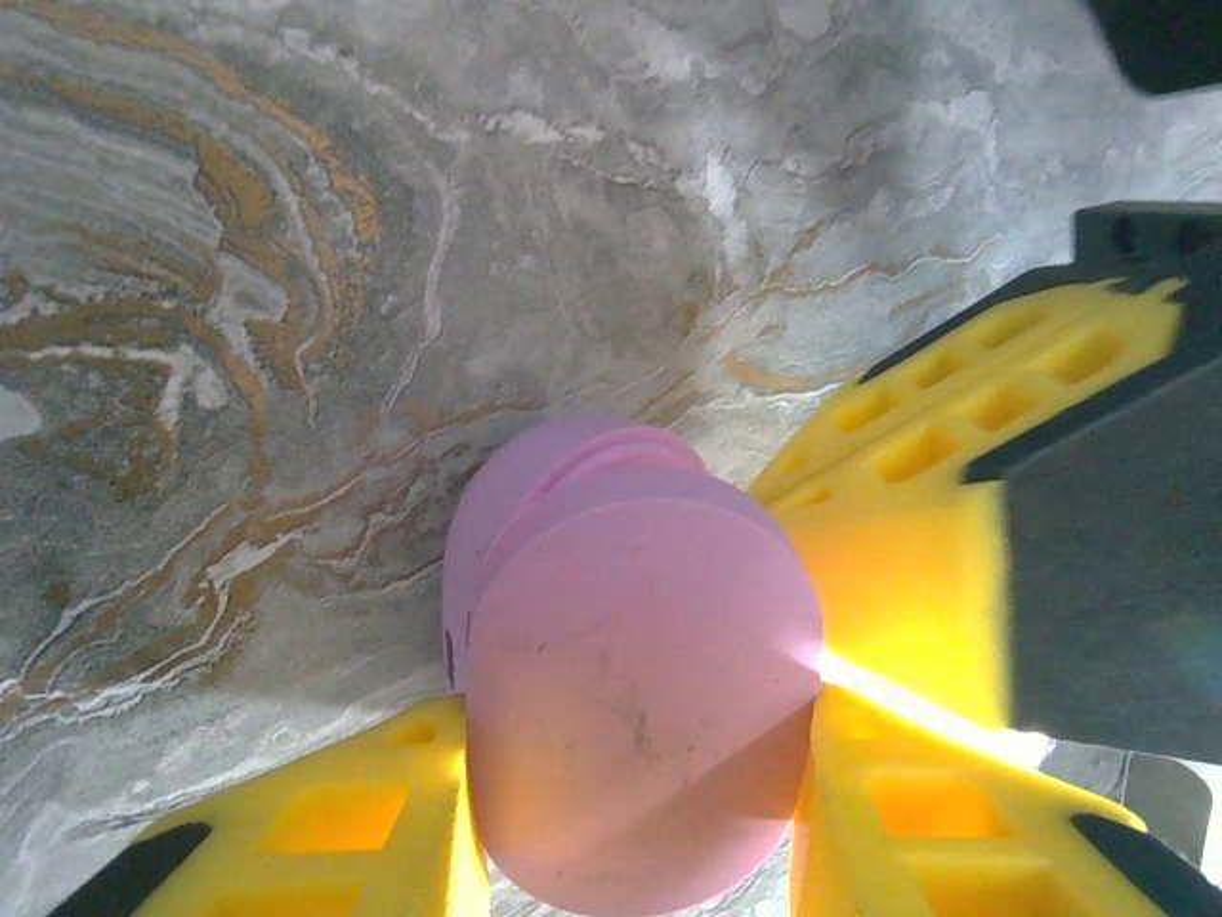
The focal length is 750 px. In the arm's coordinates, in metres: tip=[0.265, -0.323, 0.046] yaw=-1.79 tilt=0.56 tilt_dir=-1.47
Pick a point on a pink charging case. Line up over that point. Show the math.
Pink charging case: at (634, 629)
Where the gripper would land: (630, 741)
Offset right in the picture ≈ -0.006 m
Offset up in the picture ≈ 0.021 m
Picture right, in the arm's axes = (cos(yaw), sin(yaw)) = (cos(-1.79), sin(-1.79)) = (-0.217, -0.976)
Picture up, in the arm's axes = (-sin(yaw), cos(yaw)) = (0.976, -0.217)
Move = offset right · picture right + offset up · picture up = -0.006 · (-0.217, -0.976) + 0.021 · (0.976, -0.217) = (0.022, 0.001) m
Goal = tip + move = (0.265, -0.323) + (0.022, 0.001) = (0.287, -0.322) m
Length of the move = √(0.022² + 0.001²) = 0.022 m
Already lined up (within 0.02 m)? 0.022 ≥ 0.02, so no
